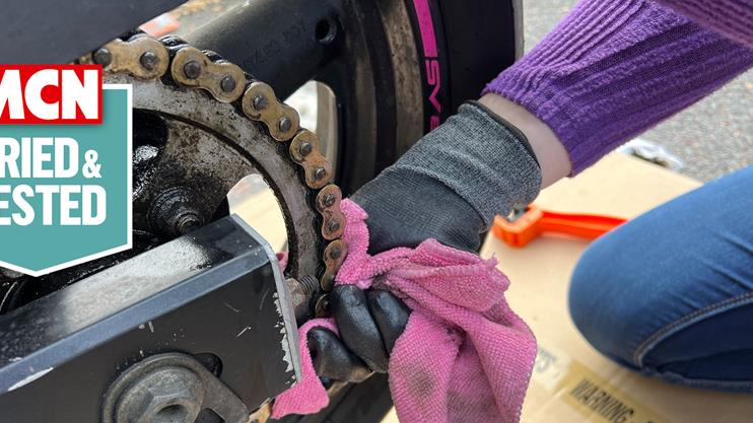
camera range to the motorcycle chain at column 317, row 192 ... 63 cm
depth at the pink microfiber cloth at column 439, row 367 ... 64 cm
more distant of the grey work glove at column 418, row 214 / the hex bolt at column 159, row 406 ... The grey work glove
